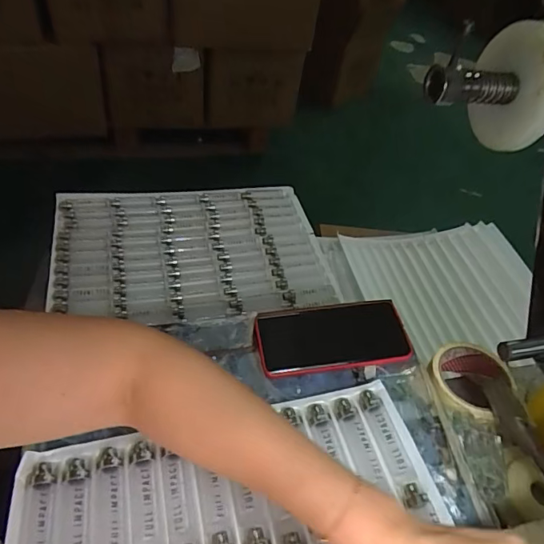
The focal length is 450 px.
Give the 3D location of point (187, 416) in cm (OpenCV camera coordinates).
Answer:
(-5.2, 8.9, 28.2)

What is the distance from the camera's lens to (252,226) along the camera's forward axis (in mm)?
879

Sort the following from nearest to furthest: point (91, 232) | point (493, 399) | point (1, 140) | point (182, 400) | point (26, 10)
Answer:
point (182, 400)
point (493, 399)
point (91, 232)
point (26, 10)
point (1, 140)

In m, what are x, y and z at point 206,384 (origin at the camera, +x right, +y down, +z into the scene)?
(-0.041, 0.070, 0.285)

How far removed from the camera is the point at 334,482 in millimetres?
268

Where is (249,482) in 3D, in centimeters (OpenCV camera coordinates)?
(-1.4, 12.8, 27.7)

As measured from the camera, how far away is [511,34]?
31.0 centimetres

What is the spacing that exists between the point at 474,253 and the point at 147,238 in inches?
27.94

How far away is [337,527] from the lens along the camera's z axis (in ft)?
0.825

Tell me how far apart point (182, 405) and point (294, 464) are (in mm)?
76

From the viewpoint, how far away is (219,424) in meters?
0.277

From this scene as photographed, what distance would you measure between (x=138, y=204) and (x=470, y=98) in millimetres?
691

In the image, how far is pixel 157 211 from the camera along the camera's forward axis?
34.41 inches

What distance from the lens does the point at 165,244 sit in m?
0.811

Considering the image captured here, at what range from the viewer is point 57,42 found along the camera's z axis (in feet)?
4.500

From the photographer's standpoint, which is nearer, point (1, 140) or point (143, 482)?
point (143, 482)

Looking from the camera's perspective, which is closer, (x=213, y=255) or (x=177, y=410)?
(x=177, y=410)

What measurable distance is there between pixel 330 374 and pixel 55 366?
0.970 ft

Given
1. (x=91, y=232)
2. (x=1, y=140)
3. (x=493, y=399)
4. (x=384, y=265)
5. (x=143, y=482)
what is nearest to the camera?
(x=143, y=482)

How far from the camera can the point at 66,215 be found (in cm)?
81.8

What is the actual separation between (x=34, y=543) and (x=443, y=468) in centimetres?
34.5

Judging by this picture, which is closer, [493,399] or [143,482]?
[143,482]

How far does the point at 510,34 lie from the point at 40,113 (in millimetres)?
1643
